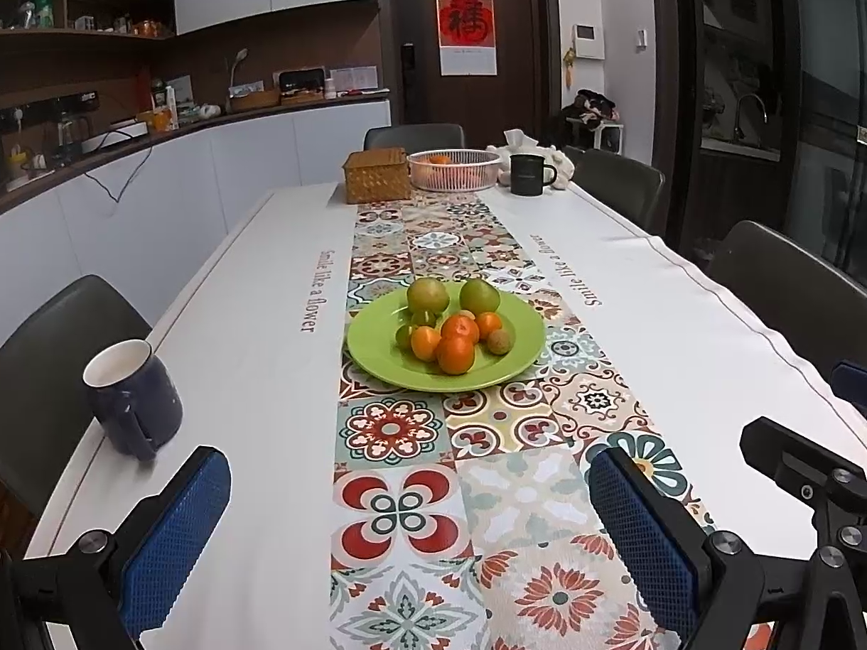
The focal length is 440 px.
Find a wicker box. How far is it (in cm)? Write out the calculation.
Location: (377, 175)
Opposite edges: (346, 178), (409, 172)
Span in the image = sqrt((409 - 346)**2 + (178 - 172)**2) = 63 px
Physical span ~ 15.3 cm
Depth = focal length * physical span / span in the image = 440 * 15.3 / 63 = 106.9 cm
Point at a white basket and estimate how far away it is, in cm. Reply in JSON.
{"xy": [471, 169], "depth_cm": 104.8}
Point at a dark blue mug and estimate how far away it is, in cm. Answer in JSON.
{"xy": [131, 393], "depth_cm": 33.0}
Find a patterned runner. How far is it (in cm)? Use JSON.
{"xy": [494, 631], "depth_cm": 21.9}
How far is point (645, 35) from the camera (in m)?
1.546
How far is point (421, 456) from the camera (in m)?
0.355
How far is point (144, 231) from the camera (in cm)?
127.5
